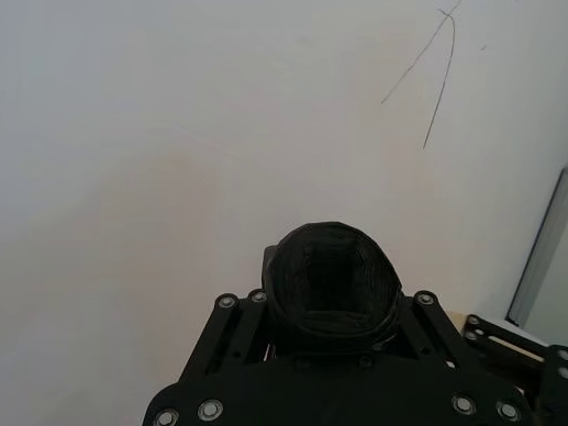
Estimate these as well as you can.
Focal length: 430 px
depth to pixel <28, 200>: 192 mm
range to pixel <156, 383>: 277 mm
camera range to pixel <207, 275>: 269 mm
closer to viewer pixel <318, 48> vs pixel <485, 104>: pixel <318, 48>
